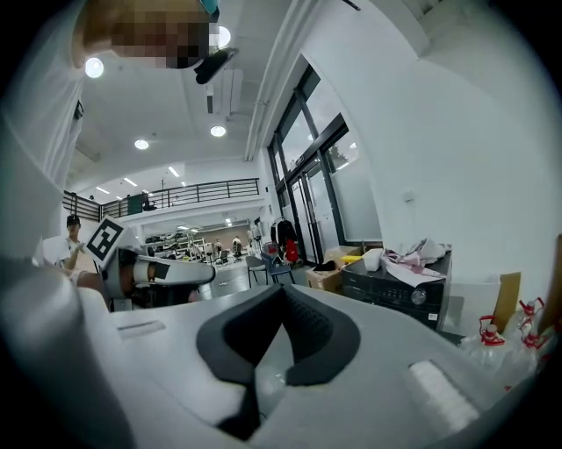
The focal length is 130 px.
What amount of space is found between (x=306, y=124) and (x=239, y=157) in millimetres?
4067

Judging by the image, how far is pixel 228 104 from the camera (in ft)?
10.614

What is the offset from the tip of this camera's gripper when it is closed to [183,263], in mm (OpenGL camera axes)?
(-112, 0, -29)

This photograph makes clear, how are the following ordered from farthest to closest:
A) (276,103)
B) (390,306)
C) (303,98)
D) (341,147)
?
(276,103)
(303,98)
(341,147)
(390,306)

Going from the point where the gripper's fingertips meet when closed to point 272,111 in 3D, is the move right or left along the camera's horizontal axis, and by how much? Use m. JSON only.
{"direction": "left", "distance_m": 0.235}

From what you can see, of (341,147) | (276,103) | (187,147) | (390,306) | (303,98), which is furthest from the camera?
(187,147)

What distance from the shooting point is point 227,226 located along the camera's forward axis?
647.7 cm

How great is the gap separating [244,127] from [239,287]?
547.2 centimetres

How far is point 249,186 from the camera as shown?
18.720ft

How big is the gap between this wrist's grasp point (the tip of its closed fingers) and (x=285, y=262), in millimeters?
3610

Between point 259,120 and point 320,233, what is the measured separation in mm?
4066

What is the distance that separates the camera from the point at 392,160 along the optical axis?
1.022 metres

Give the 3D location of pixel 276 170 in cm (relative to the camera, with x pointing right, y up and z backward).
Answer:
(-17.8, 188.2, -479.9)

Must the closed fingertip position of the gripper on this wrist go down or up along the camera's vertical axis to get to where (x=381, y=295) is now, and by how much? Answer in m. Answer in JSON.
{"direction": "down", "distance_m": 0.321}

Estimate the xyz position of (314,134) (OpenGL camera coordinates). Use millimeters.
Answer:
(695, 1762, -2392)

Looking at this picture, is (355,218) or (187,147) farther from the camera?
(187,147)

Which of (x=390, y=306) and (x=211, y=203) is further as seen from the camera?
(x=211, y=203)

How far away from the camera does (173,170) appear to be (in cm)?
492.7

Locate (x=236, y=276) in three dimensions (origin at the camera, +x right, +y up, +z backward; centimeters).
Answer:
(-139.4, -177.9, -387.1)

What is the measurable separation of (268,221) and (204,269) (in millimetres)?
5302

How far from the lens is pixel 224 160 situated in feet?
18.167

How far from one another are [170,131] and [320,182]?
5944 mm

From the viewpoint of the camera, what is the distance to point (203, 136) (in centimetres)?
438.7

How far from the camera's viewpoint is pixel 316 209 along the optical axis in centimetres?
288.9

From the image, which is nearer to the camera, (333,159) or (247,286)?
(333,159)

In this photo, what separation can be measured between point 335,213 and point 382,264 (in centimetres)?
176.9

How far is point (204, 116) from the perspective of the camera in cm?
363.8
